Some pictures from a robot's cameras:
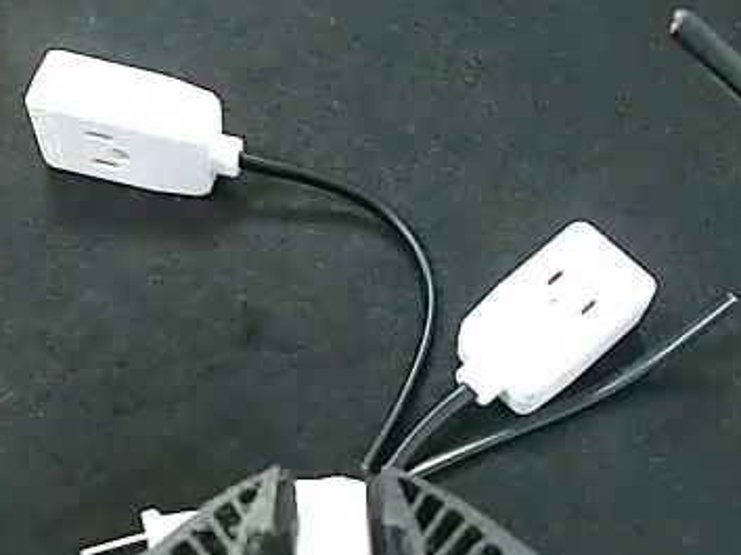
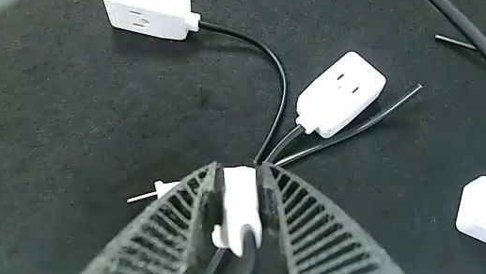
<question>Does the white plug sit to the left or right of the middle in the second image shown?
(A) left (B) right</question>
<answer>(B) right</answer>
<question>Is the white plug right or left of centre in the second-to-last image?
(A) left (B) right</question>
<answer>(B) right</answer>
